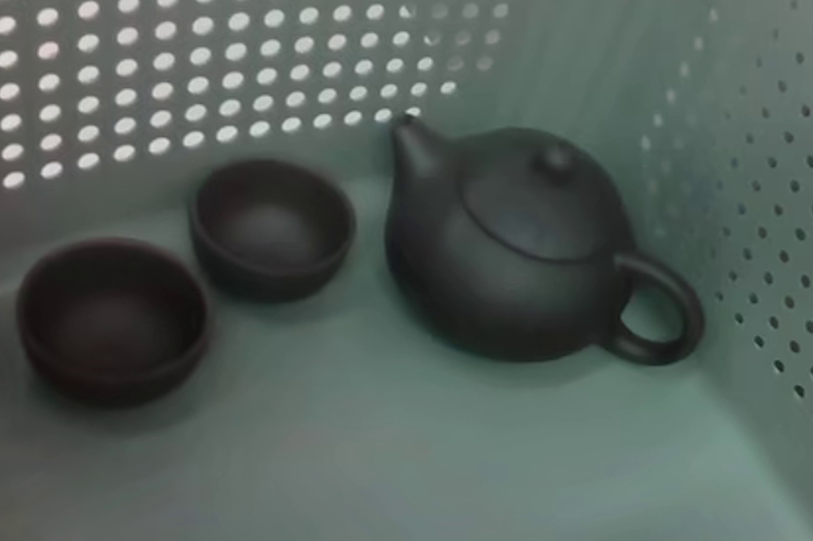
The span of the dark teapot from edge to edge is 3.4 in.
